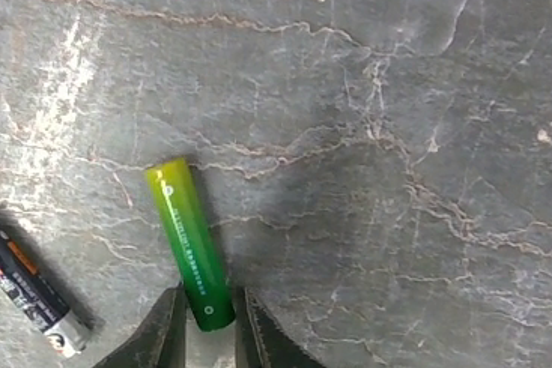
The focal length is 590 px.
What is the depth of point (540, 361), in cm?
15.0
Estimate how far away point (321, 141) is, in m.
0.140
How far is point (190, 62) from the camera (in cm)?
13.8
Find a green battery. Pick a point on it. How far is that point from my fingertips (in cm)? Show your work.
Where the fingertips would meet: pixel (208, 302), depth ≈ 14.9 cm
Green battery: pixel (191, 247), depth ≈ 14.3 cm
Ahead = object depth - fingertip depth = 14.3 - 14.9 = -0.6 cm
Right of the fingertips ≈ -0.4 cm
Down from the fingertips ≈ -1.4 cm
Distance = √(ahead² + right² + down²) = √((-0.6)² + (-0.4)² + (-1.4)²) = 1.6 cm
